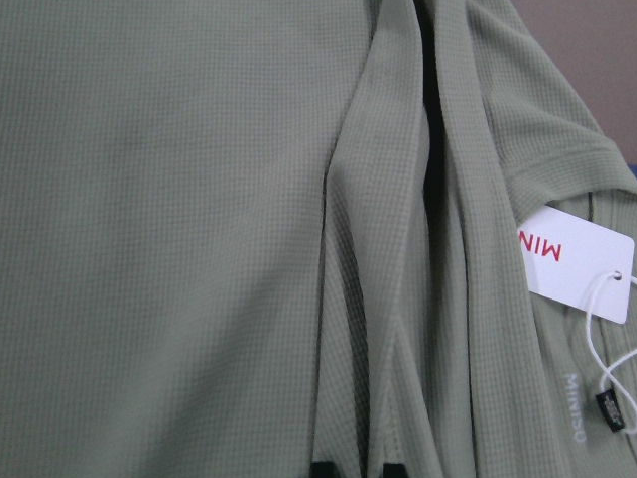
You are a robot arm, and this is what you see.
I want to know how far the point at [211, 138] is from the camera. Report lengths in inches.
7.6 in
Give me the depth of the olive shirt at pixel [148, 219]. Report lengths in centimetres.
17.8 cm
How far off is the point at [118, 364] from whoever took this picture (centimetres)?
16.4 cm
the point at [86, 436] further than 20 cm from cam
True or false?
False
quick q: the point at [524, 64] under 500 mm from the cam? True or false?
True
